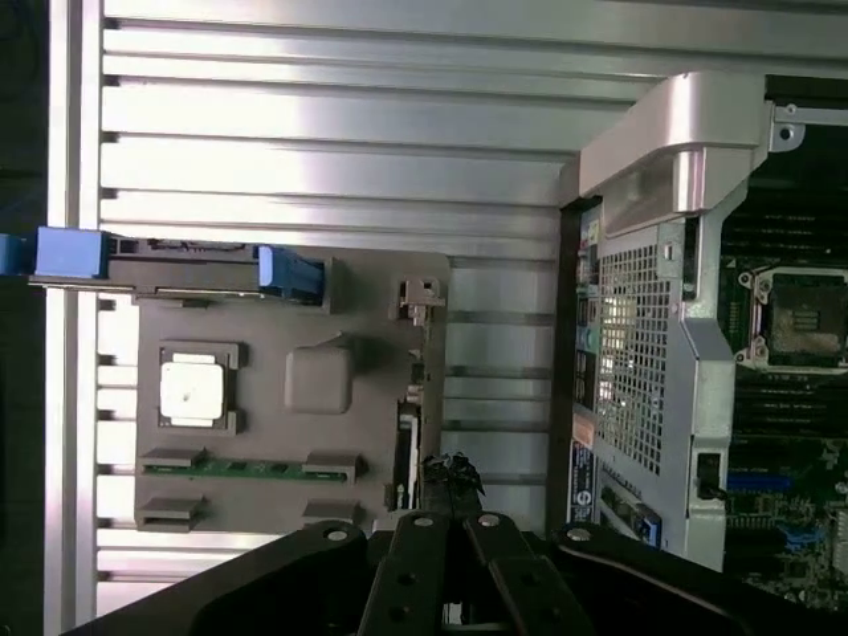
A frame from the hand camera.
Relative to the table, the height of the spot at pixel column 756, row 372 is 1.8 centimetres.
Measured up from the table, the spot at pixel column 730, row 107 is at 16.8 centimetres.
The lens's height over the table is 38.0 centimetres.
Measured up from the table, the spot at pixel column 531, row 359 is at 0.0 centimetres.
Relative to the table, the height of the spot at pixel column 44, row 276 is 16.0 centimetres.
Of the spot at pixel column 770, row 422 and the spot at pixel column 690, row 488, the spot at pixel column 770, row 422 is lower.
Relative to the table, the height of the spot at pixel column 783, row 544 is 1.7 centimetres.
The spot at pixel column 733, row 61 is 0.0 centimetres above the table.
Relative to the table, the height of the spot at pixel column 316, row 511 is 2.0 centimetres.
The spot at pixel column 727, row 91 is 16.8 centimetres above the table.
